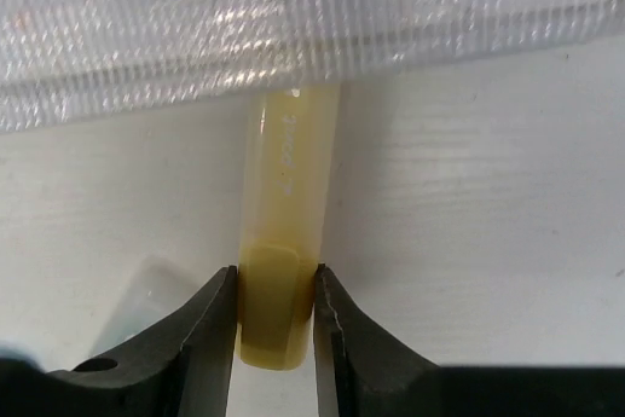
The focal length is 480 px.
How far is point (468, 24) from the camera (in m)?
0.113
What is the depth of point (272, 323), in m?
0.139
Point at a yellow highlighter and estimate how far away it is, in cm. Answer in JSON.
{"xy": [291, 121], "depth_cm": 12.4}
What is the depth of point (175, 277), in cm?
17.0
